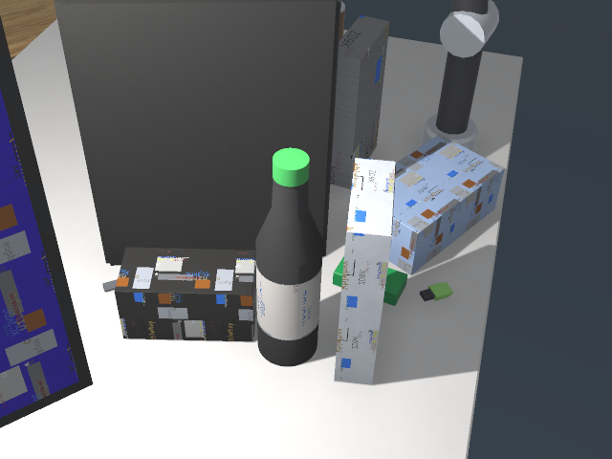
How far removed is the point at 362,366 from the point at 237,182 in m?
0.224

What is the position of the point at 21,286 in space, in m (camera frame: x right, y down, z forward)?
(-0.175, 0.035, 0.486)

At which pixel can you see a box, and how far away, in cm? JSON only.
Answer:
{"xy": [364, 269], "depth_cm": 65.5}

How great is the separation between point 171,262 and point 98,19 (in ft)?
0.785

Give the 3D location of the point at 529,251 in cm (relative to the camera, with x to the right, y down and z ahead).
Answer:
(55.6, 5.4, 197.0)

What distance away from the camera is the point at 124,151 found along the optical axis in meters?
0.767

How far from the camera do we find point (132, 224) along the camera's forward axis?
0.830 meters

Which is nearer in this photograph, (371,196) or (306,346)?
(371,196)

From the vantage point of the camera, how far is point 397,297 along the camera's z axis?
0.830m

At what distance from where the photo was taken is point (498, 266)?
1.926 metres

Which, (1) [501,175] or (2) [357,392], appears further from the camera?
(1) [501,175]

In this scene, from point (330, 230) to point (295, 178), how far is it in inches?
11.48

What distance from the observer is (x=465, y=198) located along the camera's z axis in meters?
0.872

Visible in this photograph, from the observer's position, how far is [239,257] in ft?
2.567

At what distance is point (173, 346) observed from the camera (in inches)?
30.95

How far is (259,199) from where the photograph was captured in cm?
82.0

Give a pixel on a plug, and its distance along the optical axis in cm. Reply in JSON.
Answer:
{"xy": [436, 292], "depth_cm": 84.0}

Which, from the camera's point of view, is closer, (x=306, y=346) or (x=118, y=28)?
(x=118, y=28)

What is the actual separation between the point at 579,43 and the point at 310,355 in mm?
2335
